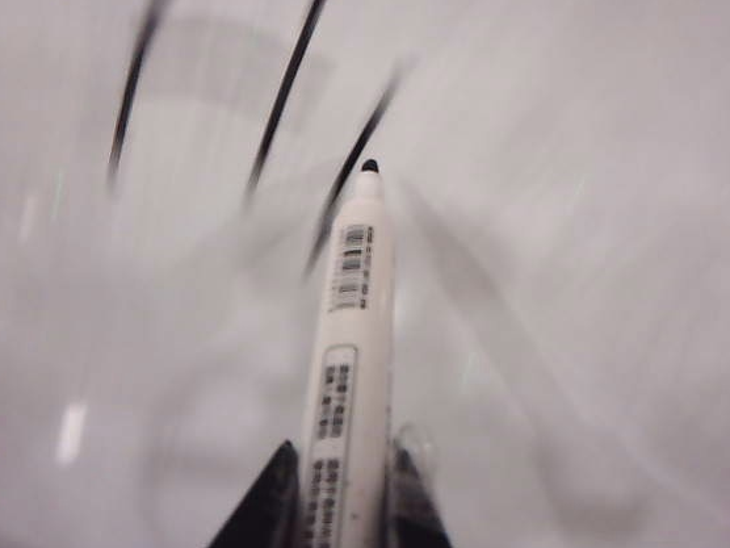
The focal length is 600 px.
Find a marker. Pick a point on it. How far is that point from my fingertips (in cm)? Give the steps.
Where the fingertips would meet: pixel (336, 467), depth ≈ 9.6 cm
Marker: pixel (345, 443), depth ≈ 9.3 cm
Forward = object depth - fingertip depth = 9.3 - 9.6 = -0.3 cm
Right of the fingertips ≈ 0.2 cm
Down from the fingertips ≈ -0.5 cm
Distance = sqrt(forward^2 + right^2 + down^2) = sqrt((-0.3)^2 + 0.2^2 + (-0.5)^2) = 0.6 cm
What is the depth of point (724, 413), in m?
0.190
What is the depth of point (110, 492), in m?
0.262
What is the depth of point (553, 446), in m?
0.208
